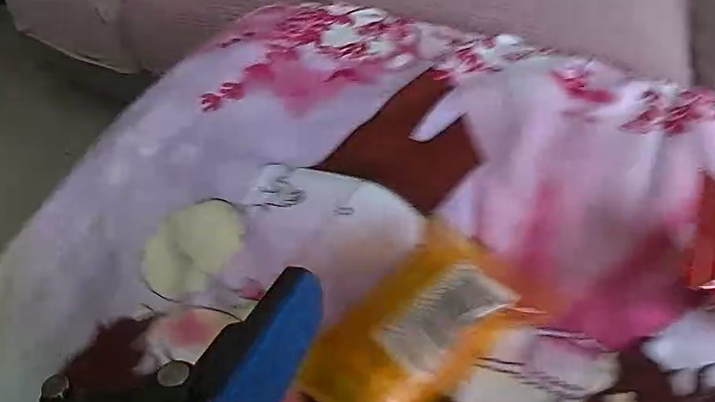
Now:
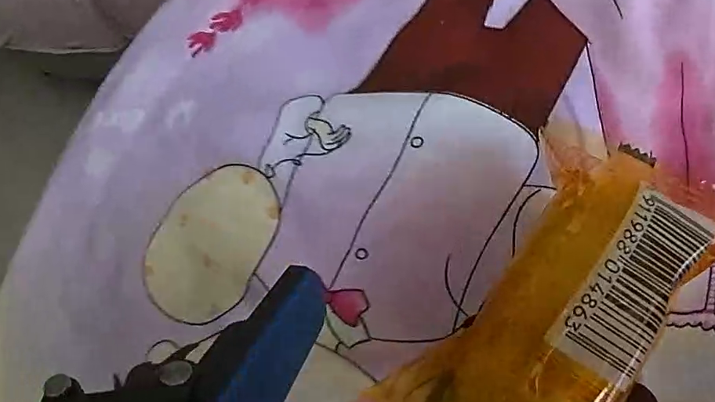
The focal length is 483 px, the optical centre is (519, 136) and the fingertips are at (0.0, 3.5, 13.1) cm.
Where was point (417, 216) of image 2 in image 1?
[334, 259]
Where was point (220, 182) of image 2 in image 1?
[207, 209]
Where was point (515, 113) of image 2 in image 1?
[414, 204]
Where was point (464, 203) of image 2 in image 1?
[366, 257]
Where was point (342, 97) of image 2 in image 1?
[304, 170]
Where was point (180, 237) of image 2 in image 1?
[171, 239]
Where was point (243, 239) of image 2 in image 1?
[215, 251]
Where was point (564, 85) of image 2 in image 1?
[452, 191]
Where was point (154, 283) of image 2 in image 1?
[146, 266]
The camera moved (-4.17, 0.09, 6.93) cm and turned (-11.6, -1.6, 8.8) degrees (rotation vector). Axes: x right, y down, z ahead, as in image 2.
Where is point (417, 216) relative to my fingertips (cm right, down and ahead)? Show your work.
In image 1: (334, 259)
Lens distortion: too large to triangulate
Depth by eye ≈ 15.0 cm
Right of the camera = (x − centre x) × depth / focal length = (417 − 519) × 15.0 / 483 = -3.2 cm
Down from the camera = (y − centre y) × depth / focal length = (216 − 136) × 15.0 / 483 = 2.5 cm
Offset = (right, down, depth) − fingertips = (-3.2, 2.5, 15.0) − (0.0, 3.5, 13.1) = (-3.2, -1.0, 1.9) cm
Between the fingers? no
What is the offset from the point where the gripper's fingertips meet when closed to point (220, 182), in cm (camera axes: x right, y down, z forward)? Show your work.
In image 1: (207, 209)
Lens distortion: too large to triangulate
Depth by eye ≈ 15.8 cm
Right of the camera ≈ -11.4 cm
Down from the camera ≈ 1.7 cm
Offset = (right, down, depth) − fingertips = (-11.4, 1.7, 15.8) − (0.0, 3.5, 13.1) = (-11.4, -1.8, 2.7) cm
Between the fingers? no
